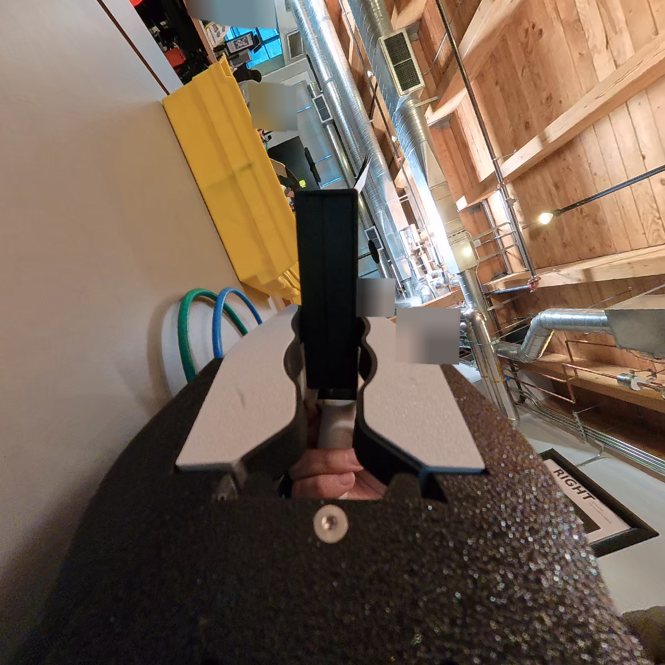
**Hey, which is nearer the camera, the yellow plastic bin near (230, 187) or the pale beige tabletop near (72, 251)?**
pale beige tabletop

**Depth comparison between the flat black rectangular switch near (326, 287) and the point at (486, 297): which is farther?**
point at (486, 297)

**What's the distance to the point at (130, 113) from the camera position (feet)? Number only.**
0.8

